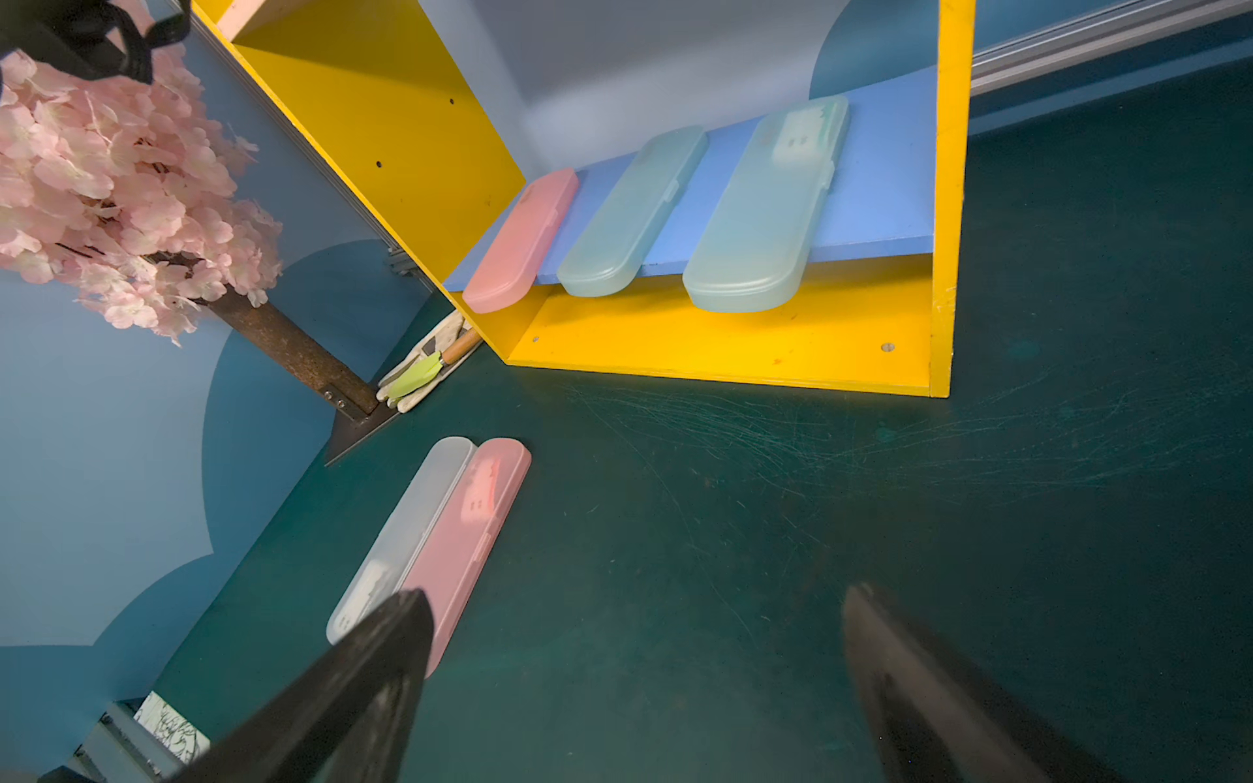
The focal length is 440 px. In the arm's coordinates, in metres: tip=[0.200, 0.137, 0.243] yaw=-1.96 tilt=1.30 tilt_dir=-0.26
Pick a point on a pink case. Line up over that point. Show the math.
Pink case: pixel (511, 262)
Spot straight below the gripper: (812, 770)
Offset right in the image: about -0.167 m
Offset up in the image: about 0.354 m
Image right, in the arm's axes = (cos(yaw), sin(yaw)) = (cos(-1.96), sin(-1.96)) = (-0.379, -0.925)
Image up, in the arm's axes = (-sin(yaw), cos(yaw)) = (0.925, -0.379)
Move = offset right * image right + offset up * image up = -0.167 * (-0.379, -0.925) + 0.354 * (0.925, -0.379) = (0.391, 0.020) m
New position = tip + move = (0.200, 0.137) + (0.391, 0.020) = (0.591, 0.157) m
Distance to move = sqrt(0.391^2 + 0.020^2) = 0.392 m
Lined up to begin with (within 0.02 m)? 0.392 >= 0.02, so no
